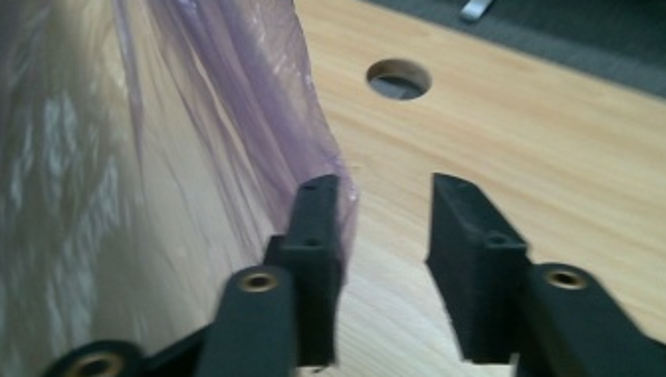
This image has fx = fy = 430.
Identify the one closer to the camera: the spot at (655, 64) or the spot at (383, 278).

the spot at (383, 278)

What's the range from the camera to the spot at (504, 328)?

about 74 millimetres

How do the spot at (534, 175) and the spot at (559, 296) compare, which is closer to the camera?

the spot at (559, 296)

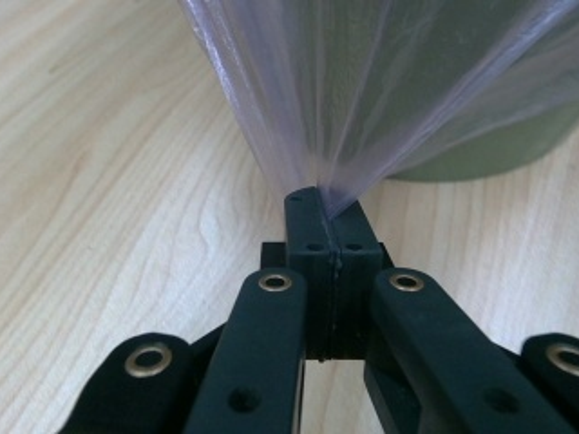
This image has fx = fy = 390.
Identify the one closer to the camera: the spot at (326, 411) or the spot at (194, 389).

the spot at (194, 389)

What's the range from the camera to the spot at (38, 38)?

about 235 millimetres

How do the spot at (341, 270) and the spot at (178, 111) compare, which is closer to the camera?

the spot at (341, 270)

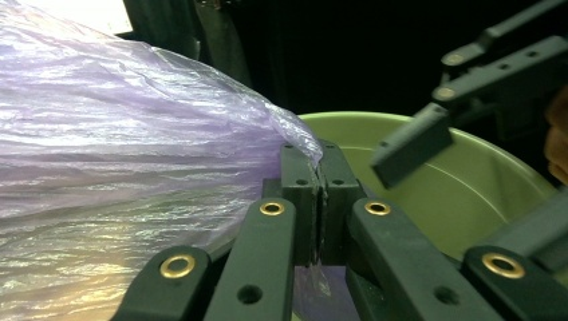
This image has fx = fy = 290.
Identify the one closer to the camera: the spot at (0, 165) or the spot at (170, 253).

the spot at (170, 253)

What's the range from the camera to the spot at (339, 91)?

about 1182 millimetres

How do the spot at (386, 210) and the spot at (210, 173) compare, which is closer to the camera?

the spot at (386, 210)

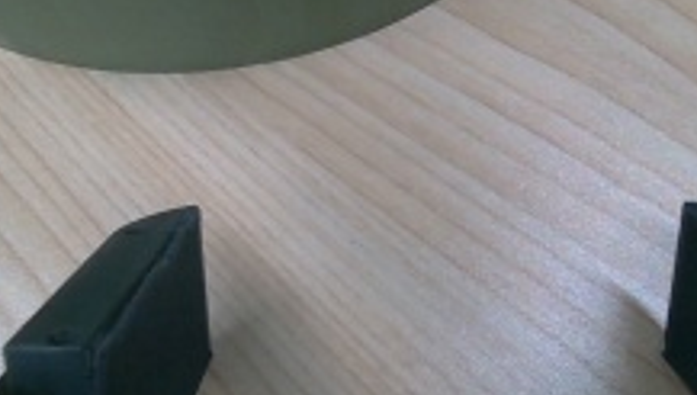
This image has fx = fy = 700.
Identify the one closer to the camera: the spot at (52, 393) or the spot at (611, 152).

the spot at (52, 393)

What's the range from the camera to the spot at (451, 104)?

about 127 millimetres

